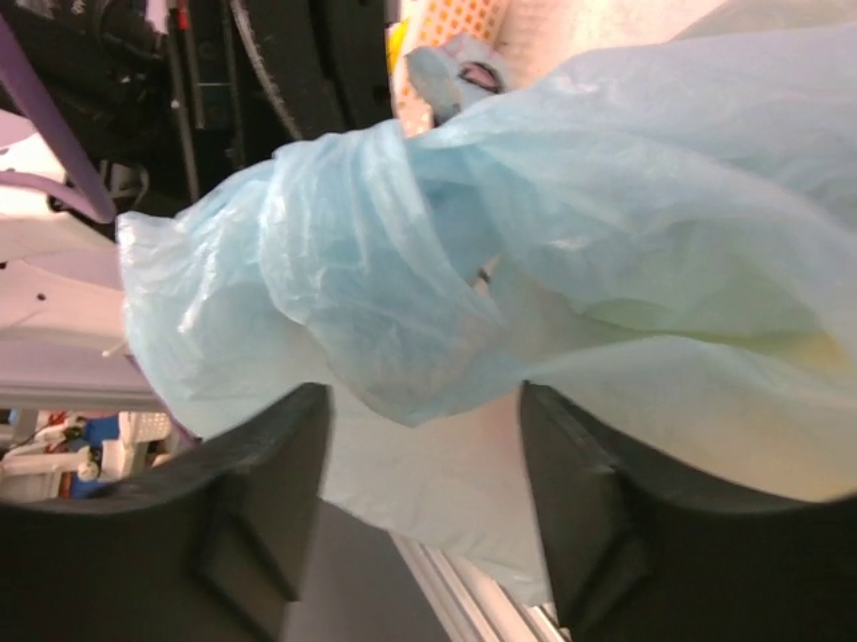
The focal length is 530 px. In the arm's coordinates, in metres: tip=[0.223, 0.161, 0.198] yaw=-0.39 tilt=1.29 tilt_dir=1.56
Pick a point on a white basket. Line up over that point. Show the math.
White basket: at (435, 20)
Spot straight below the gripper: (728, 413)
Error right in the image ≈ -0.134 m
Error up in the image ≈ 0.294 m
Image right, in the arm's axes = (cos(yaw), sin(yaw)) = (cos(-0.39), sin(-0.39)) = (0.925, -0.380)
Image up, in the arm's axes = (-sin(yaw), cos(yaw)) = (0.380, 0.925)
Move = error right × image right + error up × image up = -0.134 × (0.925, -0.380) + 0.294 × (0.380, 0.925) = (-0.012, 0.323) m
New position = tip + move = (0.223, 0.161) + (-0.012, 0.323) = (0.211, 0.484) m
Distance to move = √((-0.012)² + 0.323²) = 0.323 m
Lined up before moving (within 0.02 m)? 0.323 ≥ 0.02, so no
